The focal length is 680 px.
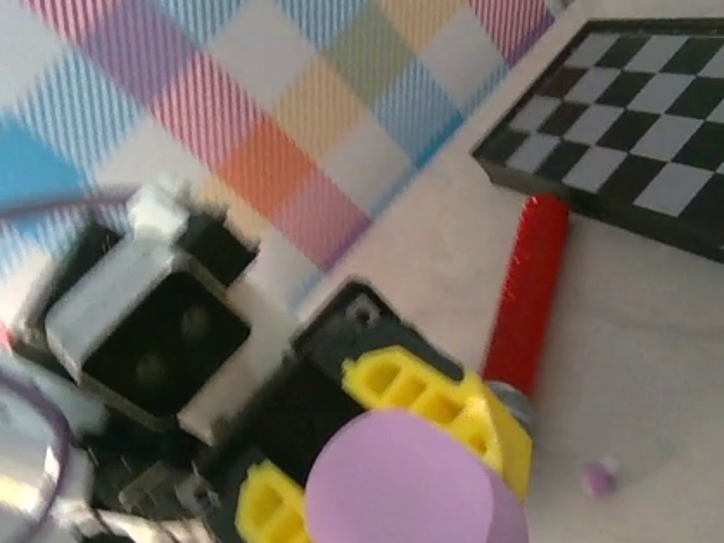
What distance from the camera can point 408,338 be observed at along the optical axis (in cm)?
20.1

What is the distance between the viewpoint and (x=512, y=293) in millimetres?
503

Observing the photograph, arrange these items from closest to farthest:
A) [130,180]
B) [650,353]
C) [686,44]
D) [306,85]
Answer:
[650,353] < [686,44] < [130,180] < [306,85]

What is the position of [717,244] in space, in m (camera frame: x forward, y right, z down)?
(0.419, 0.225, -0.017)

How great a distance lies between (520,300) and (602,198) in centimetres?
9.7

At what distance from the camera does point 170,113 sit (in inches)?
28.61

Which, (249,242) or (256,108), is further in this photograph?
(256,108)

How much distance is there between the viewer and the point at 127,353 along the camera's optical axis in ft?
0.592

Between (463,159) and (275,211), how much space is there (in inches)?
8.82

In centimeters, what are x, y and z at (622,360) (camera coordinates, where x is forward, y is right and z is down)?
(44.5, 17.6, 6.0)

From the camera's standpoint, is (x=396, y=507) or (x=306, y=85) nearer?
(x=396, y=507)

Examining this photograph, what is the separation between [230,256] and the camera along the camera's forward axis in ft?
0.678

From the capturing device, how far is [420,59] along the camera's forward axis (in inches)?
32.45

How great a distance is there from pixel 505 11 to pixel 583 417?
1.927 feet

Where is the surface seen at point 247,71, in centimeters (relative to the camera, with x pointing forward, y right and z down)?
(74.8, -12.0, -21.0)

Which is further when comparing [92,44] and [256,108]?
[256,108]

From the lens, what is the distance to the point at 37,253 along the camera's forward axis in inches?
28.06

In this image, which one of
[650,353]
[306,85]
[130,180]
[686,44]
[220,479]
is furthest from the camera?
[306,85]

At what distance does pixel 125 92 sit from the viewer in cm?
70.5

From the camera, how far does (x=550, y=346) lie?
49.6 centimetres

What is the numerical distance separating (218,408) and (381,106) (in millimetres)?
644

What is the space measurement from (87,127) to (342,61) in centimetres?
28.1

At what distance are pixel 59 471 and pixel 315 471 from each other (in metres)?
0.201
